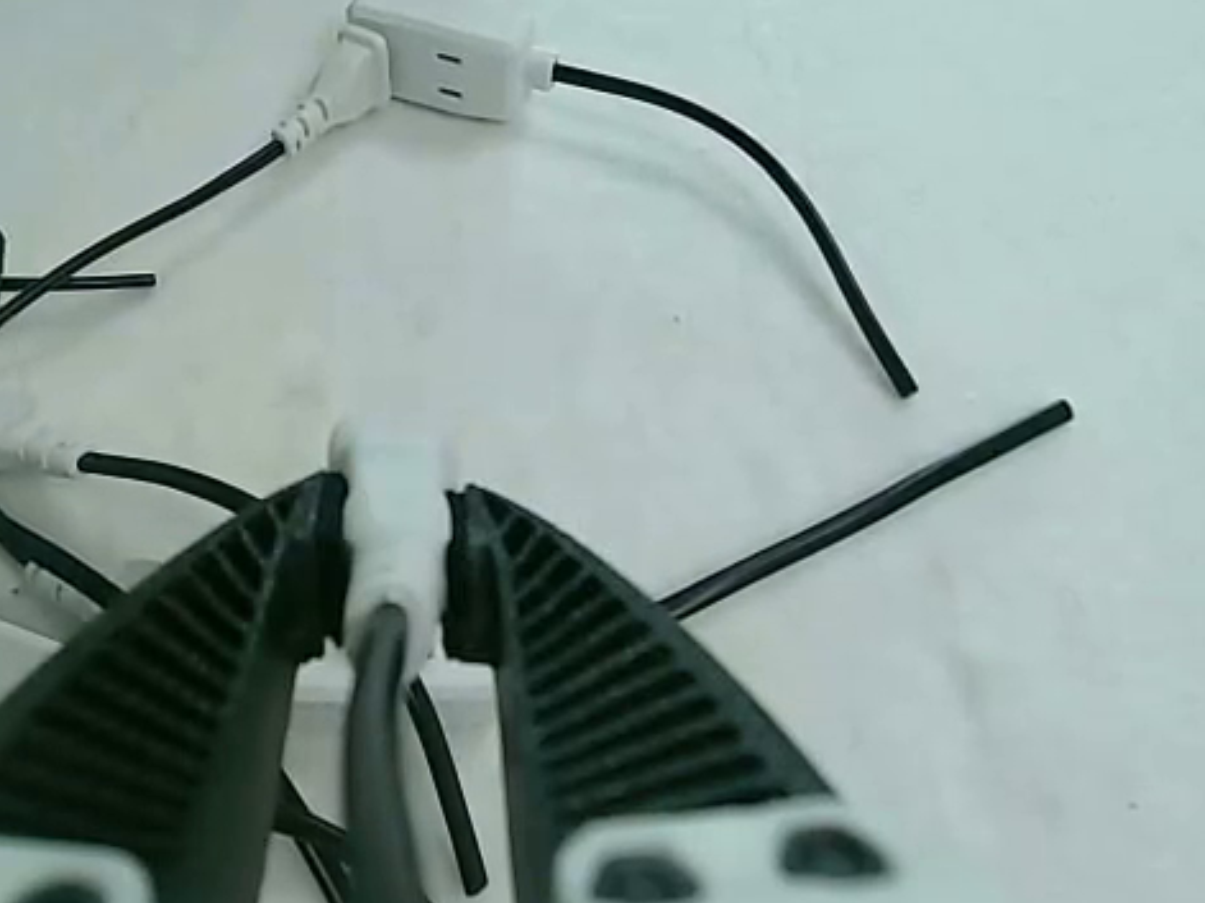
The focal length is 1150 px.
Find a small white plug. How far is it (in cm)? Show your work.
Location: (351, 85)
Edges: (315, 139), (381, 39)
Size in the image = sqrt((381 - 315)^2 + (139 - 39)^2) = 120 px
True size: about 3.0 cm
Depth = focal length * true size / size in the image = 1150 * 3.0 / 120 = 28.8 cm
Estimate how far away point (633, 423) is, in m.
0.259
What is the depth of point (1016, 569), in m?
0.238
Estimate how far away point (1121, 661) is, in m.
0.227
